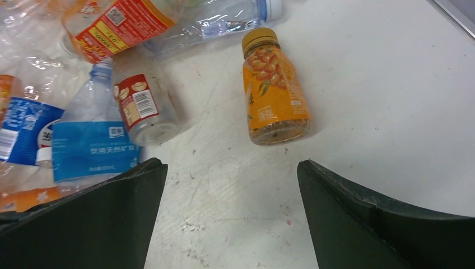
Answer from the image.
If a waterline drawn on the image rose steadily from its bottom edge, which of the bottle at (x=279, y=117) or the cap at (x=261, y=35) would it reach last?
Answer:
The cap
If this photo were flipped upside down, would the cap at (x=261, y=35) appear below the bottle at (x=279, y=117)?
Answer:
Yes
